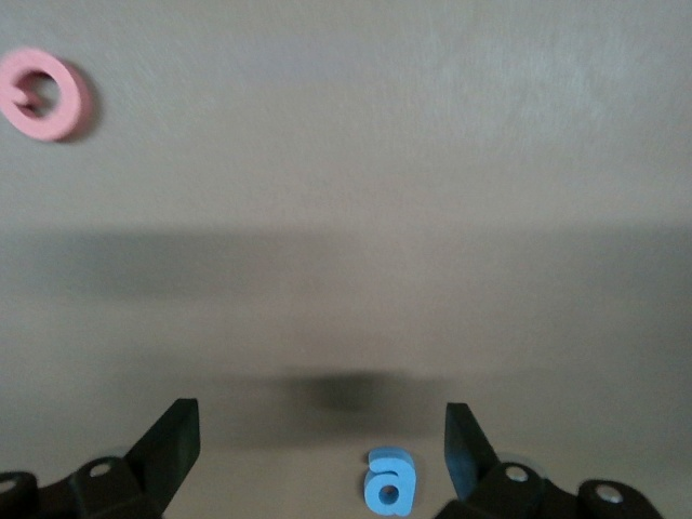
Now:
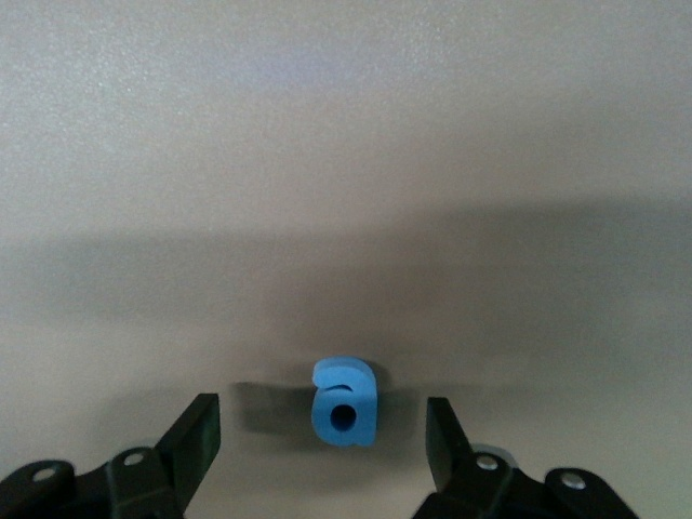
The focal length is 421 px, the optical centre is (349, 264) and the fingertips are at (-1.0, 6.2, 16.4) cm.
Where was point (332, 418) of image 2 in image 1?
[380, 494]
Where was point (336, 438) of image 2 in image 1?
[382, 510]
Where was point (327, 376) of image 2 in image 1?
[378, 464]
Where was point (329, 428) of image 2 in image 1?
[377, 502]
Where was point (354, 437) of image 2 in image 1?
[395, 509]
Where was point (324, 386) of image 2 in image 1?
[376, 471]
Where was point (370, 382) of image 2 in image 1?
[412, 469]
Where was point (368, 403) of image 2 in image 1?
[409, 485]
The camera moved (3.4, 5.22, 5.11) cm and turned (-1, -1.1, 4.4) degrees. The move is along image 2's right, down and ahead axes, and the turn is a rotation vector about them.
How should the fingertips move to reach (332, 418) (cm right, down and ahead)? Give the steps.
In image 1: (380, 494)
Lens distortion: small
Without the rotation = (380, 494) rotated by (1, 1.1, -4.4) degrees = (405, 482)
Disparity in x = 405 − 332 = 73 px
Pixels from centre = 405 − 349 = 56 px
Depth = (focal length × move right − pixels from centre × move ahead) ÷ disparity = (421 × 3.4 − 56 × 5.11) ÷ 73 = (1431.4 − 286.16) ÷ 73 = 1145.24 ÷ 73 = 15.7 cm
Right of the camera = (x − centre x) × depth ÷ focal length = (332 − 349) × 15.7 ÷ 421 = -0.6 cm
Down from the camera = (y − centre y) × depth ÷ focal length = (418 − 264) × 15.7 ÷ 421 = 5.7 cm
From the fingertips = (right, down, depth) − fingertips = (-0.6, 5.7, 15.7) − (-1.0, 6.2, 16.4) = (0.4, -0.5, -0.7) cm
Between the fingers? yes
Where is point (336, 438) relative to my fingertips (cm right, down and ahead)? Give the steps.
In image 1: (382, 510)
Lens distortion: small
Without the rotation = (382, 510) rotated by (1, 1.1, -4.4) degrees = (408, 497)
Disparity in x = 408 − 336 = 72 px
Pixels from centre = 408 − 349 = 59 px
Depth = (focal length × move right − pixels from centre × move ahead) ÷ disparity = (421 × 3.4 − 59 × 5.11) ÷ 72 = (1431.4 − 301.49) ÷ 72 = 1129.91 ÷ 72 = 15.7 cm
Right of the camera = (x − centre x) × depth ÷ focal length = (336 − 349) × 15.7 ÷ 421 = -0.5 cm
Down from the camera = (y − centre y) × depth ÷ focal length = (438 − 264) × 15.7 ÷ 421 = 6.5 cm
From the fingertips = (right, down, depth) − fingertips = (-0.5, 6.5, 15.7) − (-1.0, 6.2, 16.4) = (0.5, 0.3, -0.7) cm
Between the fingers? yes
